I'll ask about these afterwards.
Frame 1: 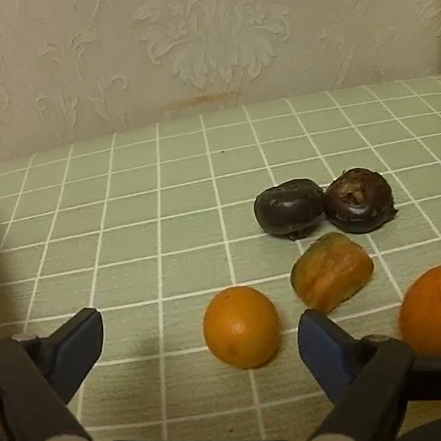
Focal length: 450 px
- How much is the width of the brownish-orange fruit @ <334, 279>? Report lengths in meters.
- Just about 0.035 m.
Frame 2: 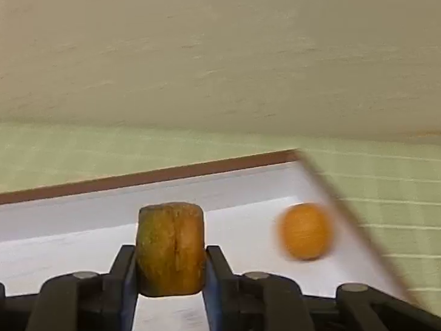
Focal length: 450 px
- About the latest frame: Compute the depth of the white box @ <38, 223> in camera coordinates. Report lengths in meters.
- The depth is 0.337 m.
